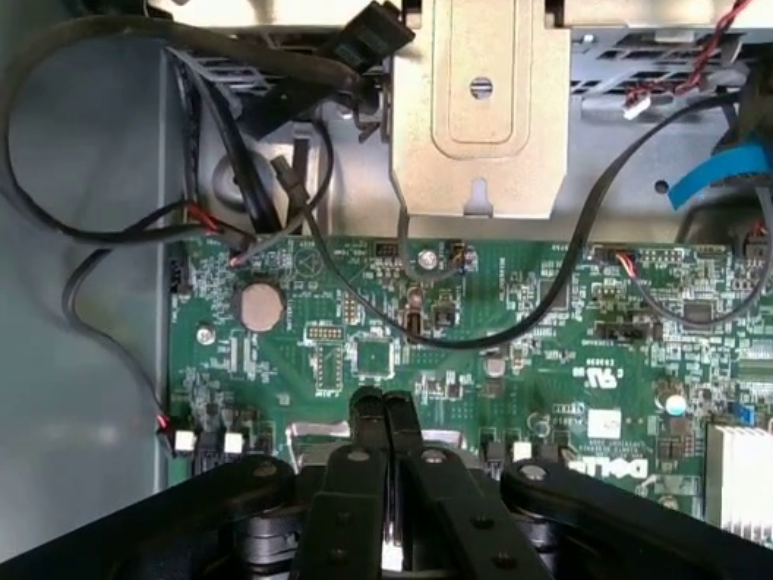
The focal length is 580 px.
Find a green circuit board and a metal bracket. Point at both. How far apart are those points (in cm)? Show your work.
Green circuit board: at (609, 385), depth ≈ 23.6 cm
Metal bracket: at (479, 119), depth ≈ 15.8 cm
Difference in the image plane ≈ 11.9 cm
Depth difference = 23.6 - 15.8 = 7.8 cm
Distance = sqrt(difference in the image plane^2 + depth difference^2) = sqrt(11.9^2 + 7.8^2) = 14.2 cm
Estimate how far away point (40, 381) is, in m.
0.158
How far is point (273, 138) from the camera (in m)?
0.263
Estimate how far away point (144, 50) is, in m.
0.224
